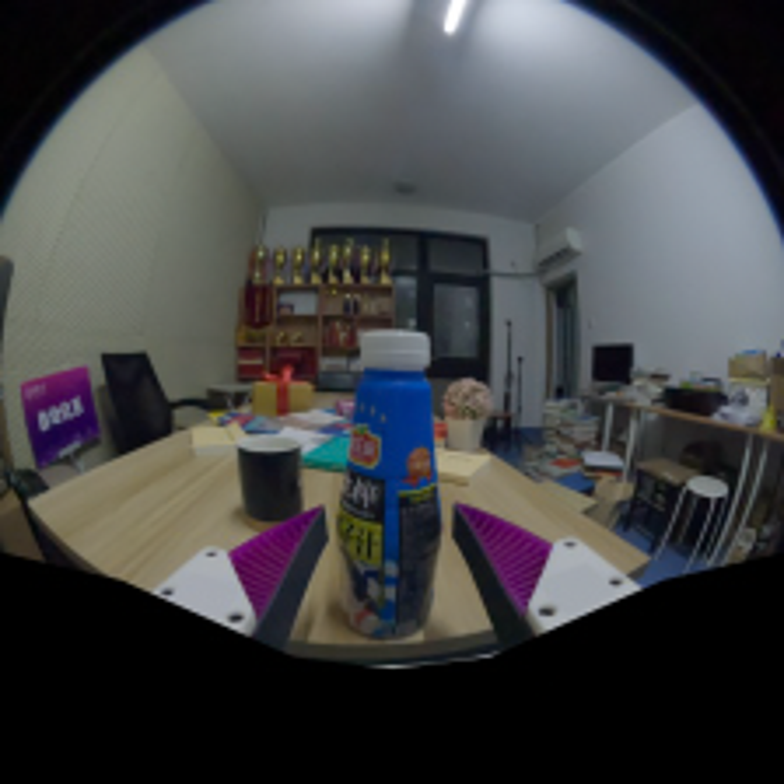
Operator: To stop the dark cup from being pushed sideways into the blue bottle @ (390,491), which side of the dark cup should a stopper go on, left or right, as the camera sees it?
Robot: right
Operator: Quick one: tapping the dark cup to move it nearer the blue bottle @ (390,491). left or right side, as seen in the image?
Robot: left
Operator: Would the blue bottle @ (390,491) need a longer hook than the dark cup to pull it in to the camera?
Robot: no
